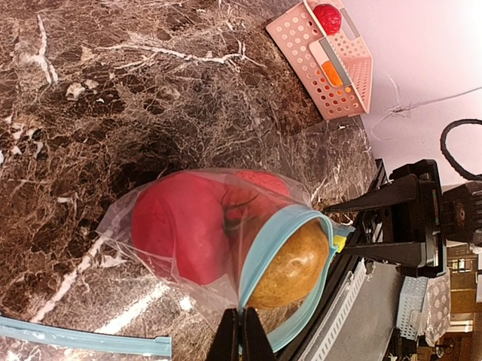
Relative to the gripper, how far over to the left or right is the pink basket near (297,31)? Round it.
9 cm right
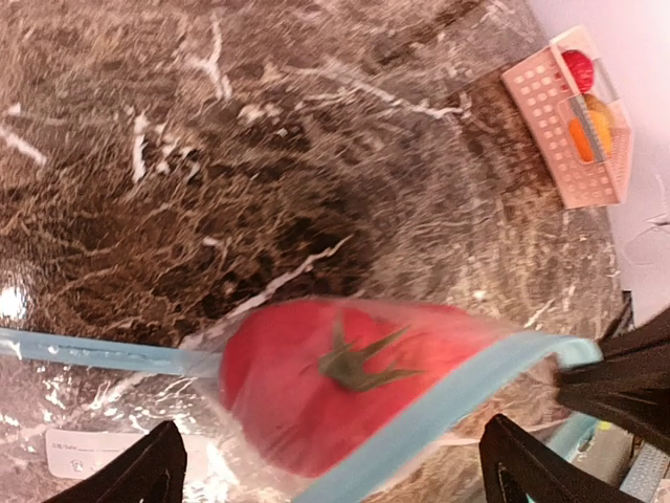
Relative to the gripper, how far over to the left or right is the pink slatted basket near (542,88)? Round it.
24 cm right
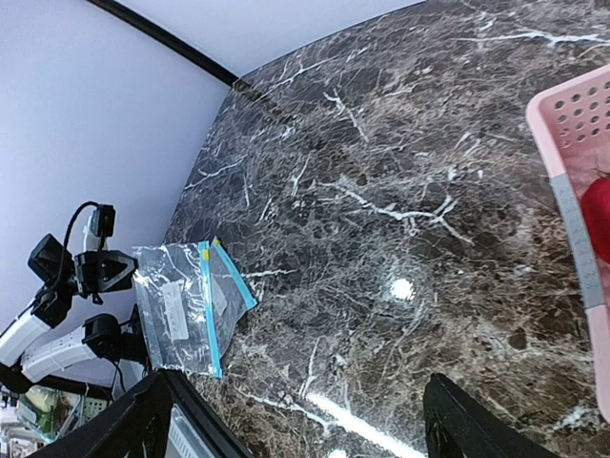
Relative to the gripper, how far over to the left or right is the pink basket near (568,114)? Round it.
19 cm right
